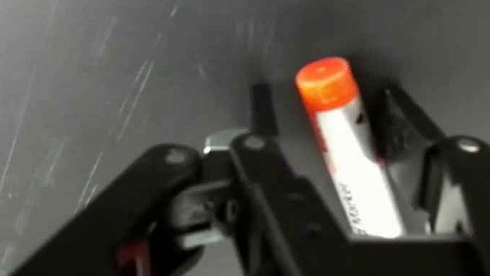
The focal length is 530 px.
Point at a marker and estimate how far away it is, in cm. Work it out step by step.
Position in the image: (348, 153)
Endpoints: (324, 161), (372, 144)
Apparent size = √((372 − 324)² + (161 − 144)²) = 51 px
Real size ≈ 1.6 cm
Depth = focal length × real size ÷ apparent size = 530 × 1.6 ÷ 51 = 16.6 cm
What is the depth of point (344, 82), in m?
0.16
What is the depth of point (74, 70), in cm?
17.1
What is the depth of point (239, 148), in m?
0.12
